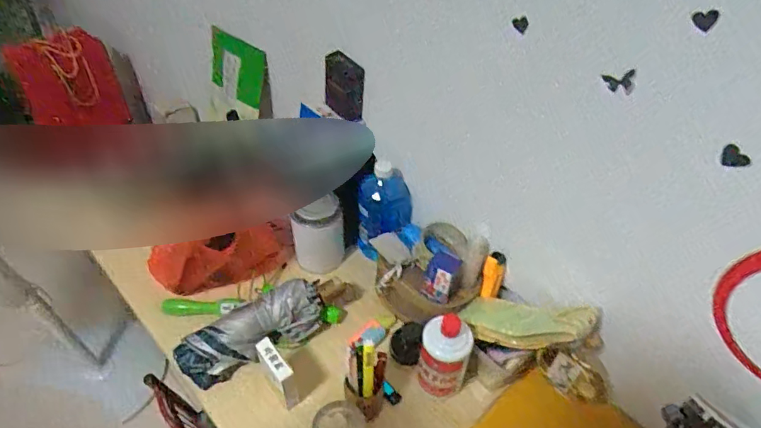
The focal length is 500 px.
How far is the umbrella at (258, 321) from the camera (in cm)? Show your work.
Endpoints: (181, 372), (348, 283)
Real size ≈ 33.7 cm
Size in pixels = √((348 − 181)² + (372 − 283)²) = 189 px
Distance from the camera = focal length × real size ÷ size in pixels = 500 × 33.7 ÷ 189 = 89.2 cm
